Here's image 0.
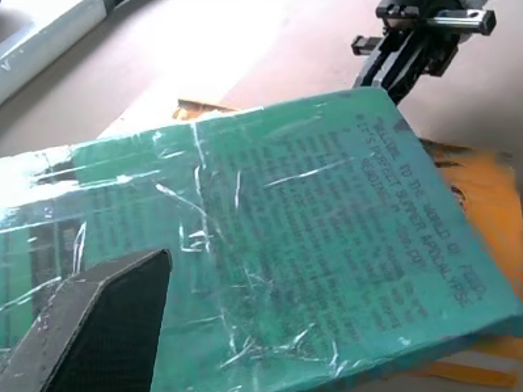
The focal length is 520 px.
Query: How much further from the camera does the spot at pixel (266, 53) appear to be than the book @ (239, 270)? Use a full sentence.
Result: The depth of the spot at pixel (266, 53) exceeds that of the book @ (239, 270) by 20.1 cm.
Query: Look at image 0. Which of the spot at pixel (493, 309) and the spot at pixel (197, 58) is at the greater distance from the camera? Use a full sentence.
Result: Given the spot at pixel (493, 309) and the spot at pixel (197, 58), the farther one from the lens is the spot at pixel (197, 58).
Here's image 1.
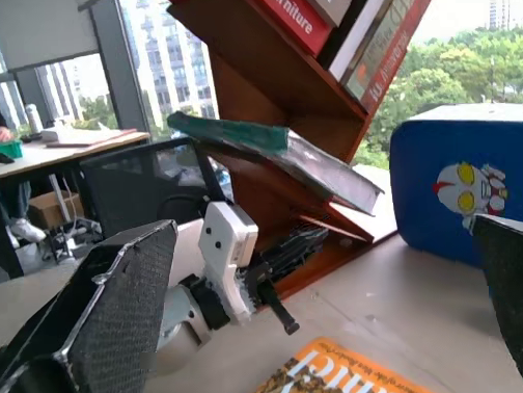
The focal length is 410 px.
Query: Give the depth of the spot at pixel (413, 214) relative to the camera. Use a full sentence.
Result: The distance from the camera to the spot at pixel (413, 214) is 48.4 cm.
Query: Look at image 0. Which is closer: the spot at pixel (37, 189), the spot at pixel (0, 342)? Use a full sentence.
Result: When the spot at pixel (37, 189) and the spot at pixel (0, 342) are compared by distance to the camera, the closer is the spot at pixel (0, 342).
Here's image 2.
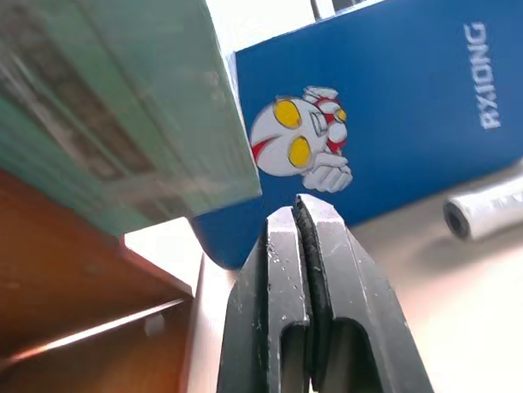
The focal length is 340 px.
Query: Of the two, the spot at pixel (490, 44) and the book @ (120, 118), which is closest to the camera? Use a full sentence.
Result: The nearer to the camera, of the spot at pixel (490, 44) and the book @ (120, 118), is the book @ (120, 118).
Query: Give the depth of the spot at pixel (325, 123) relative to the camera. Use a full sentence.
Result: In camera coordinates, the spot at pixel (325, 123) has a depth of 22.5 cm.
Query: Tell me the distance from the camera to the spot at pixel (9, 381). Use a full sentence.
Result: In this image, the depth of the spot at pixel (9, 381) is roughly 19.7 cm.
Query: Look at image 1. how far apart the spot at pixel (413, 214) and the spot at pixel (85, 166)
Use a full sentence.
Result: As the crow flies, the spot at pixel (413, 214) to the spot at pixel (85, 166) is 83.4 cm.
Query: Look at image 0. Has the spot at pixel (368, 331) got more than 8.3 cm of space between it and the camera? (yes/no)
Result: yes
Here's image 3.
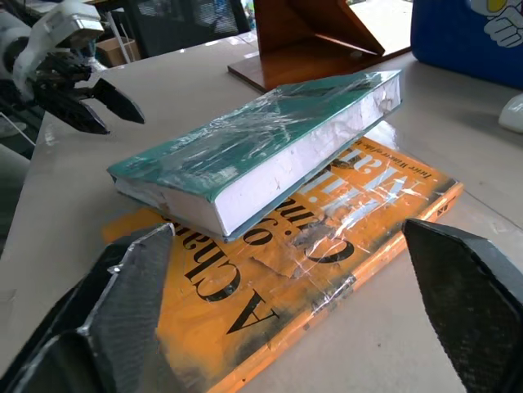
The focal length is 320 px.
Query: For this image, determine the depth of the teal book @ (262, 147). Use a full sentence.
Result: From the lens, the teal book @ (262, 147) is about 20.1 cm away.
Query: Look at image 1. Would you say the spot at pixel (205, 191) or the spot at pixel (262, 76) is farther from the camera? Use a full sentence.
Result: Seen from the camera, of the spot at pixel (205, 191) and the spot at pixel (262, 76) the further one is the spot at pixel (205, 191).
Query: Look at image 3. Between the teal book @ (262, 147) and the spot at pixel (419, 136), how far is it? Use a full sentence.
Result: The segment joining the spot at pixel (419, 136) and the teal book @ (262, 147) has a length of 18.2 cm.
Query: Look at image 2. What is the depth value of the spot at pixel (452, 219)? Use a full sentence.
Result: Relative to the camera, the spot at pixel (452, 219) sits at a depth of 21.2 cm.
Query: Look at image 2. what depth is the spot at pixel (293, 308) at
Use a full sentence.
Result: From the lens, the spot at pixel (293, 308) is about 6.0 cm away.
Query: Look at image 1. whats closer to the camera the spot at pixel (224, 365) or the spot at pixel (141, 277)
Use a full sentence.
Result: From the camera's viewpoint, the closer of the spot at pixel (224, 365) and the spot at pixel (141, 277) is the spot at pixel (141, 277).
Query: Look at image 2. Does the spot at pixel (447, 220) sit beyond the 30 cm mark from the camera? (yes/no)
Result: no
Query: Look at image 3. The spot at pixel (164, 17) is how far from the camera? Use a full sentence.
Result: The range from the camera to the spot at pixel (164, 17) is 93.1 cm.
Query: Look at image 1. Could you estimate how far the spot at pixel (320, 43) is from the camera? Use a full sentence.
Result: The spot at pixel (320, 43) is at a depth of 41.8 cm.
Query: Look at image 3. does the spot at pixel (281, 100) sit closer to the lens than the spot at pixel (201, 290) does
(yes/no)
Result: no
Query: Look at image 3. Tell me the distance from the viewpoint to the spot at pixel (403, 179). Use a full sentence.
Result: Relative to the camera, the spot at pixel (403, 179) sits at a depth of 23.1 cm.
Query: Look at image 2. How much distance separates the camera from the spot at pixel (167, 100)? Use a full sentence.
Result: The spot at pixel (167, 100) is at a depth of 9.6 cm.
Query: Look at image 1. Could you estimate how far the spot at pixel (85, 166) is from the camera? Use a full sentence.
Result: From the lens, the spot at pixel (85, 166) is about 103.6 cm away.
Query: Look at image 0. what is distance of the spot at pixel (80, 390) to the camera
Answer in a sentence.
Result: The camera's distance to the spot at pixel (80, 390) comes out to 6.5 cm.
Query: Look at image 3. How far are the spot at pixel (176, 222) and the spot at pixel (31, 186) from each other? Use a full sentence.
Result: A string stretched from the spot at pixel (176, 222) to the spot at pixel (31, 186) would measure 21.8 cm.
